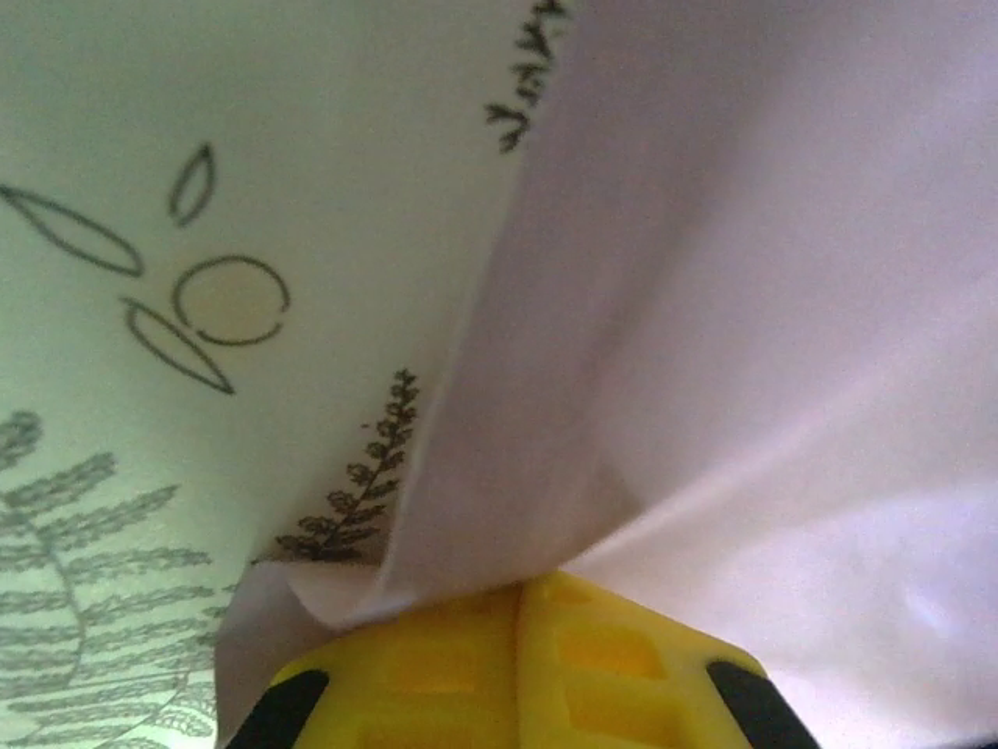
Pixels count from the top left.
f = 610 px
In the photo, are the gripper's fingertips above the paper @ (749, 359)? No.
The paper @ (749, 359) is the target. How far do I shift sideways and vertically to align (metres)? Move 0.026 metres to the right and 0.043 metres up to align with the paper @ (749, 359).
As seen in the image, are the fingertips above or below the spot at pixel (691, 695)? The fingertips appear above the spot at pixel (691, 695) in the image.
